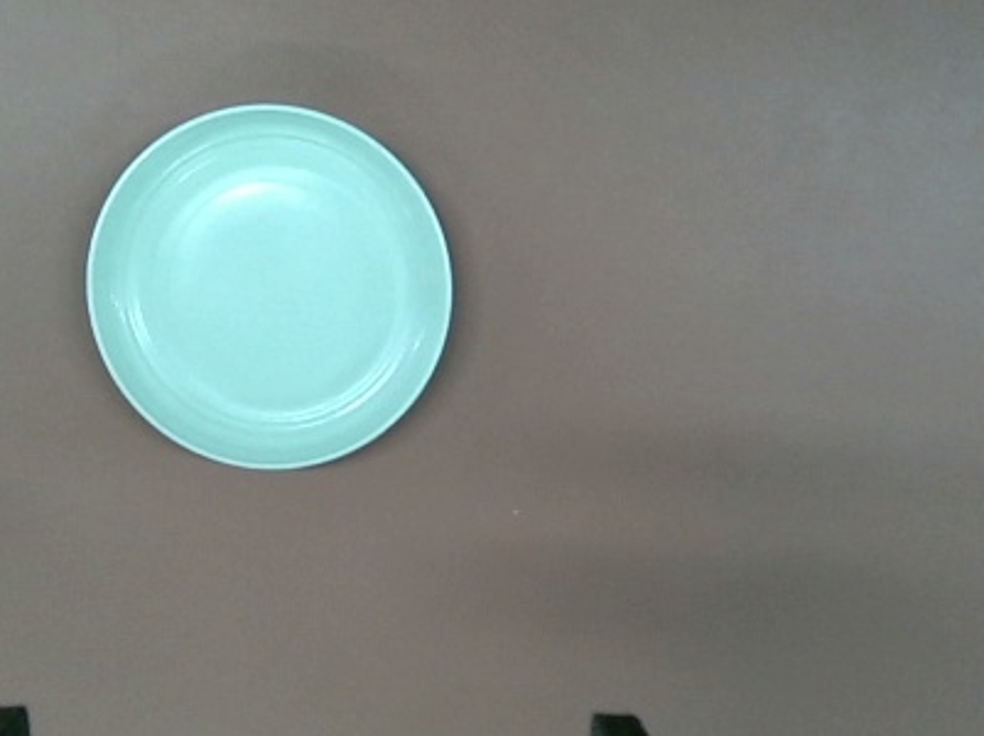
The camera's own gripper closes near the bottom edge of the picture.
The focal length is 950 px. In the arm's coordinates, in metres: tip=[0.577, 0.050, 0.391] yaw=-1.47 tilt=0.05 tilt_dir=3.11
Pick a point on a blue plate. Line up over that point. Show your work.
Blue plate: at (268, 273)
Spot straight below the gripper: (360, 385)
Offset right in the image ≈ -0.051 m
Offset up in the image ≈ 0.064 m
Image right, in the arm's axes = (cos(yaw), sin(yaw)) = (cos(-1.47), sin(-1.47)) = (0.101, -0.995)
Image up, in the arm's axes = (-sin(yaw), cos(yaw)) = (0.995, 0.101)
Move = offset right * image right + offset up * image up = -0.051 * (0.101, -0.995) + 0.064 * (0.995, 0.101) = (0.059, 0.057) m
New position = tip + move = (0.577, 0.050) + (0.059, 0.057) = (0.636, 0.107) m
Distance to move = sqrt(0.059^2 + 0.057^2) = 0.082 m
Lined up before the move (within 0.02 m)? 0.082 >= 0.02, so no
